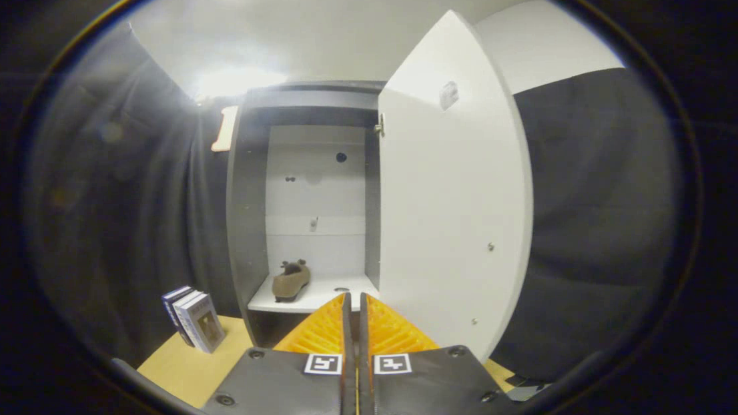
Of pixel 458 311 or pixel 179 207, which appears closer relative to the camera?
pixel 458 311

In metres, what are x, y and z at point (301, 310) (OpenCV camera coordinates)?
(-0.156, 0.281, 0.447)

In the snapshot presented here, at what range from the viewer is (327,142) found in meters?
0.735

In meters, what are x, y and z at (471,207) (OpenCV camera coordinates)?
(0.108, 0.000, 0.214)

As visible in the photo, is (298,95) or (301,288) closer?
(298,95)

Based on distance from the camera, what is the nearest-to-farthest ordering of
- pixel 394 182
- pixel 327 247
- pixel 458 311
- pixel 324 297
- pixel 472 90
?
1. pixel 472 90
2. pixel 458 311
3. pixel 394 182
4. pixel 324 297
5. pixel 327 247

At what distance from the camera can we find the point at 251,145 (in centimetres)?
49.2

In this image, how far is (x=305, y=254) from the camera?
71.1cm

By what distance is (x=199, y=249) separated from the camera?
2.699 feet

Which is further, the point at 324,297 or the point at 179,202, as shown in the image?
the point at 179,202

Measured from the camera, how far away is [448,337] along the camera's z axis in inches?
8.95

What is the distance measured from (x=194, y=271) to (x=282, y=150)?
85.0cm

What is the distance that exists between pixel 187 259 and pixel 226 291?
11.08 inches

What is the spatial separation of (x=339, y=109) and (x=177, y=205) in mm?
940

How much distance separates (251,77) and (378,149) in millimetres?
1041

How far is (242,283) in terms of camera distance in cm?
42.2

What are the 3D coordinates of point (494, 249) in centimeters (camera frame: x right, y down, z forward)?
(11.9, 4.6, 17.9)

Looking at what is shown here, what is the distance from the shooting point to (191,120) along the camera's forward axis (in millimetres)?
813

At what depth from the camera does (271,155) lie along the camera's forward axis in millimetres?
688

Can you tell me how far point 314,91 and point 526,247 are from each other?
0.587 m

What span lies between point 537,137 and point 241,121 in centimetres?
111.9

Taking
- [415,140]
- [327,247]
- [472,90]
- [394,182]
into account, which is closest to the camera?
[472,90]

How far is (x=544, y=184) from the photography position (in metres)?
0.730
